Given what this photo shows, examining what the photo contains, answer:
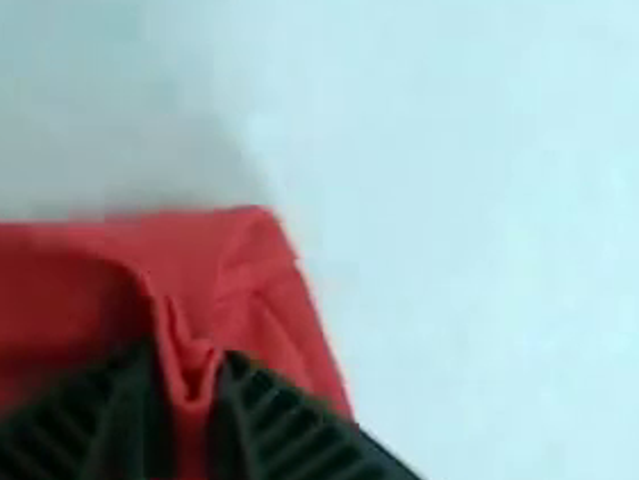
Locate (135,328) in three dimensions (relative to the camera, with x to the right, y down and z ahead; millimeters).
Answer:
(-25, 12, 140)

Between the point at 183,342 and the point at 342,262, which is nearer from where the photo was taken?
the point at 183,342

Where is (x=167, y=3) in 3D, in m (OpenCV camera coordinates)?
(-0.022, -0.035, 0.149)

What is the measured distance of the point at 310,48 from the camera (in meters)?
0.151

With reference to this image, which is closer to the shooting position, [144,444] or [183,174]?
[144,444]

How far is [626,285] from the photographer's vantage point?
0.163 meters

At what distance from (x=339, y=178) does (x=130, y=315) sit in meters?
0.039

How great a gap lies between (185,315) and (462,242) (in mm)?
47

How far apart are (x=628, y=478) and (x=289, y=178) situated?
0.074 metres

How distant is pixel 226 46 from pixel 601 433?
8.5cm

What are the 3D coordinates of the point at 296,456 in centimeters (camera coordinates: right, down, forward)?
(-0.2, 2.3, 10.9)

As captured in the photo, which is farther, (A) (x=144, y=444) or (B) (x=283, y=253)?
(B) (x=283, y=253)

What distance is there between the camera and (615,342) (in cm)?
16.6

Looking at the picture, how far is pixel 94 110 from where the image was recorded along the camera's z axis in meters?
0.152

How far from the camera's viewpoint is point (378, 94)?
0.505ft

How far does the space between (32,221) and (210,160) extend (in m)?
0.029

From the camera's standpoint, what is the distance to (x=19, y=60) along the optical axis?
0.489ft

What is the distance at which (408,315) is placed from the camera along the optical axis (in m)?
0.162

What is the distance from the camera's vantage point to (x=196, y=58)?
151mm

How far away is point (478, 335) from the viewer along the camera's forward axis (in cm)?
16.4

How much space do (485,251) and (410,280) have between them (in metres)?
0.012
